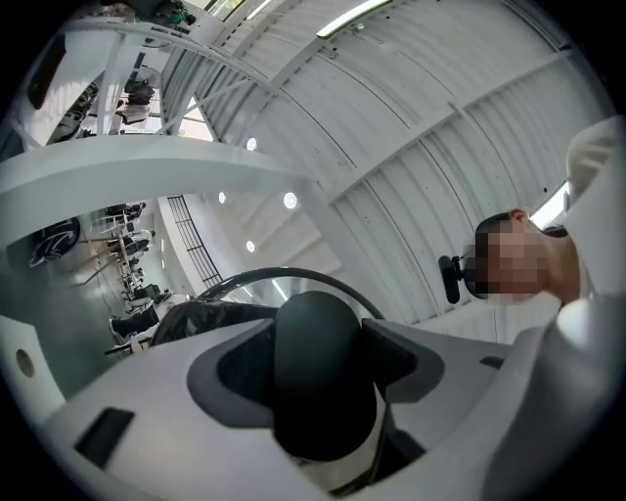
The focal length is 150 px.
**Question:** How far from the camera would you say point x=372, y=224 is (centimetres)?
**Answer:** 158.8 cm.

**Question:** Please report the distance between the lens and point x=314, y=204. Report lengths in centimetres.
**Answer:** 156.5 cm.

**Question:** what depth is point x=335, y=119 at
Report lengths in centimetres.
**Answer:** 140.7 cm.

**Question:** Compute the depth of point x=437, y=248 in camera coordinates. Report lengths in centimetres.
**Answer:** 134.0 cm.

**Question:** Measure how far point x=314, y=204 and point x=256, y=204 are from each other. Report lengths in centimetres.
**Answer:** 555.6 cm.

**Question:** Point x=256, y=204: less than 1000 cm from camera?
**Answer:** Yes.

